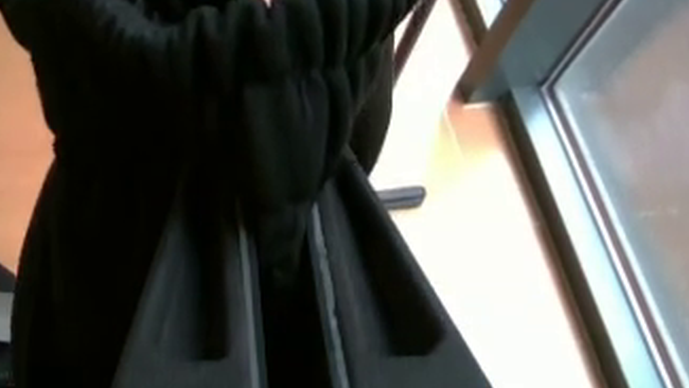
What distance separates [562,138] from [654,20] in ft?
1.02

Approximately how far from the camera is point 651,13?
1399mm

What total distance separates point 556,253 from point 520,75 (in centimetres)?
40.0

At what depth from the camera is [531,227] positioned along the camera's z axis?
4.970ft

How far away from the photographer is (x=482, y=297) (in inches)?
55.96

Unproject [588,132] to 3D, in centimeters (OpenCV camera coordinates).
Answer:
(52.6, -13.8, 163.2)

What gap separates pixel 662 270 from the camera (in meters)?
1.50

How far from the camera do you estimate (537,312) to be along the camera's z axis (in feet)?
4.70

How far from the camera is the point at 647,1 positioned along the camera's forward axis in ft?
4.58

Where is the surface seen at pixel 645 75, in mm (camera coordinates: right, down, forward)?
(571, -232, 1445)

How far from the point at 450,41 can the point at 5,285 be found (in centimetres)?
116.8

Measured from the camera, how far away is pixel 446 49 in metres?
1.69

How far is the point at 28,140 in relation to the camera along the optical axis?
1.33 meters

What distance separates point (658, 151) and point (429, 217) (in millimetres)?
451

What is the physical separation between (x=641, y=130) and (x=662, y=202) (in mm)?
148

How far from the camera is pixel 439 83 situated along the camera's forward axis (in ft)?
5.37

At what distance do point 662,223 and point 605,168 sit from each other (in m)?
0.17

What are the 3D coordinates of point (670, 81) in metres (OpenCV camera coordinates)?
(0.595, -0.211, 1.395)
